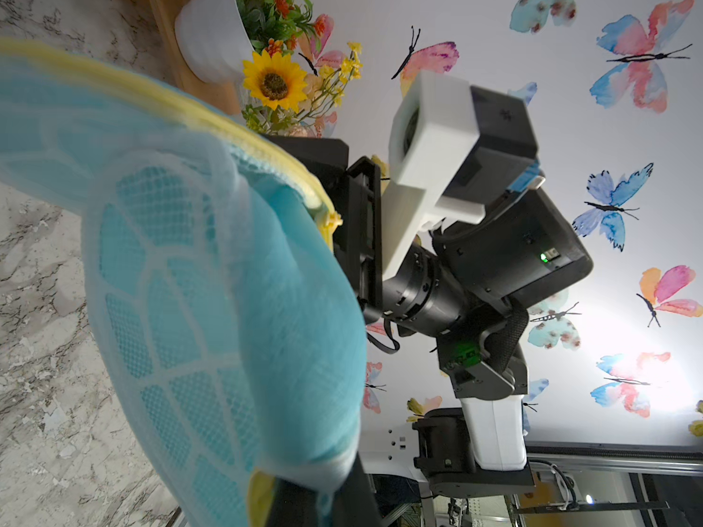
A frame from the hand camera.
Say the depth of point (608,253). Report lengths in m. ~0.659 m
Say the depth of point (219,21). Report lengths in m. ~0.413 m
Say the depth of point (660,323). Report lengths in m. ~0.680 m
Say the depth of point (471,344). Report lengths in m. ~0.225 m
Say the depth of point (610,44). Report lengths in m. ~0.572 m
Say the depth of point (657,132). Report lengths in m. ~0.596 m
